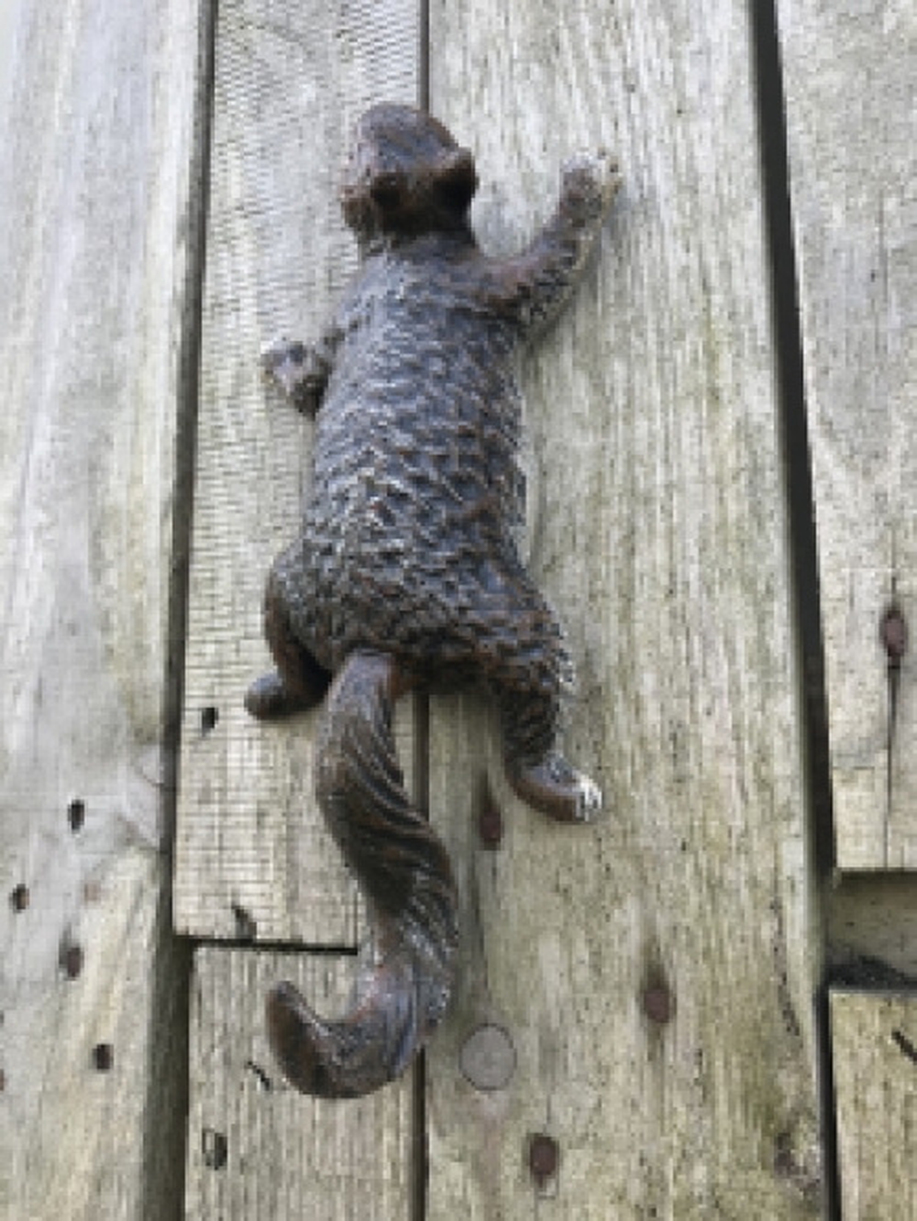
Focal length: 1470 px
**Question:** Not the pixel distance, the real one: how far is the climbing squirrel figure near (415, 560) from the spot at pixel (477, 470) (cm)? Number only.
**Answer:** 3.7

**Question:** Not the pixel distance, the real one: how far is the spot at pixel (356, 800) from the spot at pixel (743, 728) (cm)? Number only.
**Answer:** 12.1

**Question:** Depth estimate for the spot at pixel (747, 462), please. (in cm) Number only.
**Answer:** 46.8

